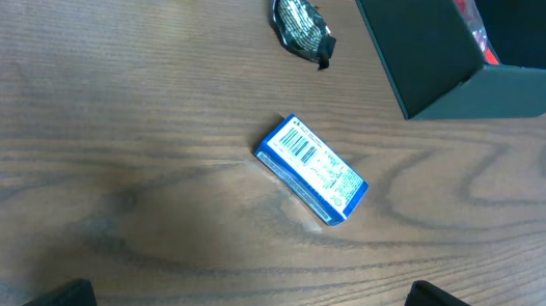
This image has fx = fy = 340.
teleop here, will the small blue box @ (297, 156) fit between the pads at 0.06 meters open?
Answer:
yes
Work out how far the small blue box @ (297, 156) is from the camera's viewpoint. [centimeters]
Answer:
23 centimeters
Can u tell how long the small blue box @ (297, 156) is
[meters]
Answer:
0.08 meters
